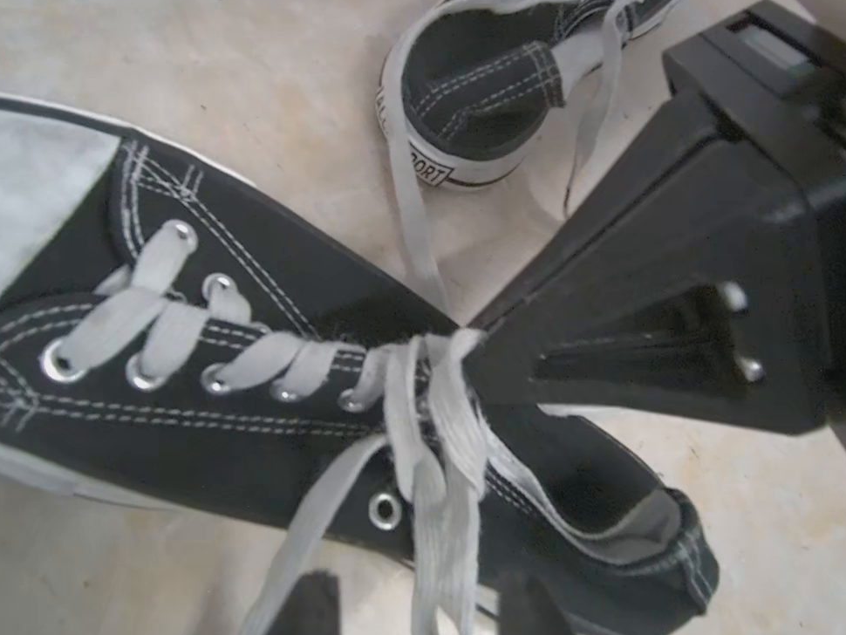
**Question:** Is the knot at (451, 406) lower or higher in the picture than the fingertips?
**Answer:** Higher.

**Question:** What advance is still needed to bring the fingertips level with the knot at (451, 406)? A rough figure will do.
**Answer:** Approximately 46 mm.

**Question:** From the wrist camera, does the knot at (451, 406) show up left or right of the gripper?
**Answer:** Right.

